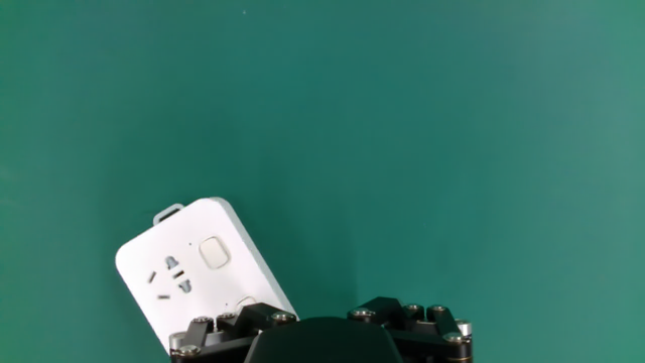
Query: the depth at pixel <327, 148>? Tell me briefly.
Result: Around 11.9 inches.
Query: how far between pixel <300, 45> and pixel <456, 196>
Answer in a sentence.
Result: My estimate is 5.7 inches.
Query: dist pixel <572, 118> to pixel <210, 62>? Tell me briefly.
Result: 9.6 inches or so.
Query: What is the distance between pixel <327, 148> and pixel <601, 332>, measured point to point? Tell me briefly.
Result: Close to 8.5 inches.
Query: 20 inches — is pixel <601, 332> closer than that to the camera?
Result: yes
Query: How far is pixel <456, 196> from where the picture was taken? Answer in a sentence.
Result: It's about 11.9 inches away.
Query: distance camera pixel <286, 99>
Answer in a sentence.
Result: The depth is 12.0 inches.
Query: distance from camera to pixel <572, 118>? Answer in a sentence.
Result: Pixel <572, 118> sits about 11.9 inches away.
